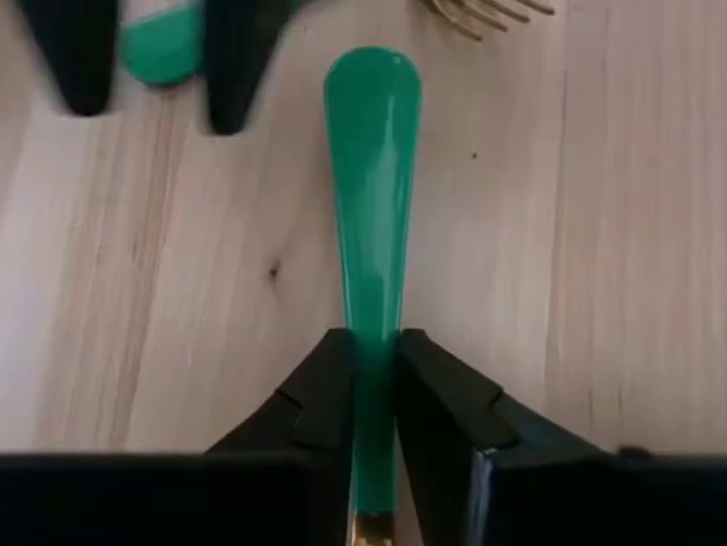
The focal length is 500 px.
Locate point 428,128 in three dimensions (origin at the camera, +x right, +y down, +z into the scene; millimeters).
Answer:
(16, -36, 126)

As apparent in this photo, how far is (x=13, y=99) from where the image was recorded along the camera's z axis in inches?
5.25

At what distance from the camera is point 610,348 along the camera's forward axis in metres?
0.114

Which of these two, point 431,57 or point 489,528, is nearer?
point 489,528

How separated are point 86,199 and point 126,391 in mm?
51

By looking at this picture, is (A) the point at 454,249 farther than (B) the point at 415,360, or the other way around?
(A) the point at 454,249

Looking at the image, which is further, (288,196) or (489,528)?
(288,196)

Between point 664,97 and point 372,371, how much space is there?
0.097 meters

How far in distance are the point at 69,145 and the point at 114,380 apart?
6.5 centimetres

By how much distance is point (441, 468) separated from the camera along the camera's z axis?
0.076 metres

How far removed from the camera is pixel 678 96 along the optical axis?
0.125m

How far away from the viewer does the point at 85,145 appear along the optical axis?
12.9 centimetres

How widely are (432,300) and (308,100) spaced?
0.198 ft

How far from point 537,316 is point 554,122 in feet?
0.157

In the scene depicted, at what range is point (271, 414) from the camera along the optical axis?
6.7cm

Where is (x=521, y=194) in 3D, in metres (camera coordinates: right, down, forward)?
(0.037, -0.019, 0.122)

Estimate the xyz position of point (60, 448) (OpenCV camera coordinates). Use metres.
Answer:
(-0.072, 0.042, 0.113)

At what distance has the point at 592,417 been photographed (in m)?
0.112

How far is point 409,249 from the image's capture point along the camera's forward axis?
0.120 metres

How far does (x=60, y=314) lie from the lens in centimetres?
12.0

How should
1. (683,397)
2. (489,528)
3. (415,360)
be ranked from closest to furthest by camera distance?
(489,528) → (415,360) → (683,397)

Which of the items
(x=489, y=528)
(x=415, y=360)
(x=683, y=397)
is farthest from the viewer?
(x=683, y=397)

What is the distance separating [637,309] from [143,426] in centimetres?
11.6
